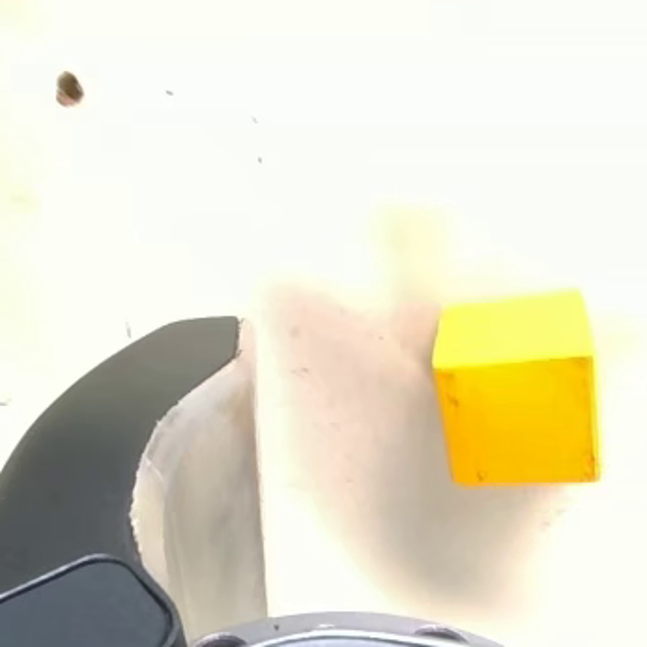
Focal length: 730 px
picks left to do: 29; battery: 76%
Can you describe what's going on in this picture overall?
A yellow cube rests on a pale, brightly lit surface, with a soft shadow beside it. Part of a gripper with a dark curved finger and a pale inner pad reaches in from the lower left. The surface is mostly bare apart from a small dark hole and a few specks.
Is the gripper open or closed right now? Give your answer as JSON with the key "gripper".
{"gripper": "open"}
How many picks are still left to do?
There are 29 picks left to do.
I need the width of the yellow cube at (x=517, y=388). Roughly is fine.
40 millimetres
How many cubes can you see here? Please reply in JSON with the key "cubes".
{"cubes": 1}
